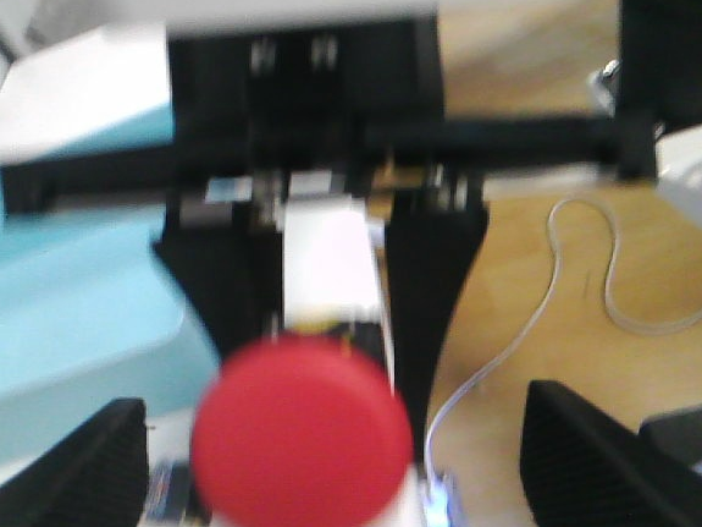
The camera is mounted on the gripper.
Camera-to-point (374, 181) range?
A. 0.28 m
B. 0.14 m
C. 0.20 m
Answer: B.
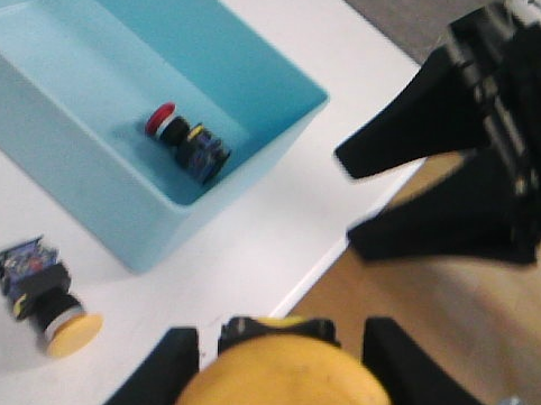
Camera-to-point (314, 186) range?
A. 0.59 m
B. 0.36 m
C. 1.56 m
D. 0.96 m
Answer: A.
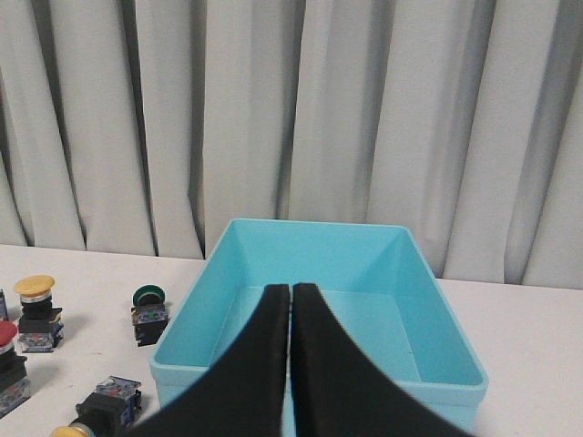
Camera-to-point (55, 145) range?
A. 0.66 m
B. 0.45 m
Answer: A.
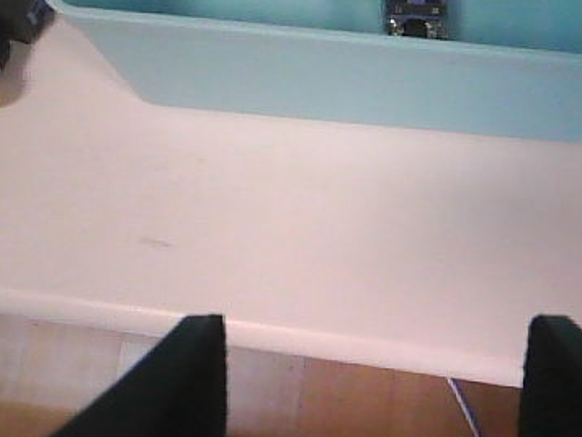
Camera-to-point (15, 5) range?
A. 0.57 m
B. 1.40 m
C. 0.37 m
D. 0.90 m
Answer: C.
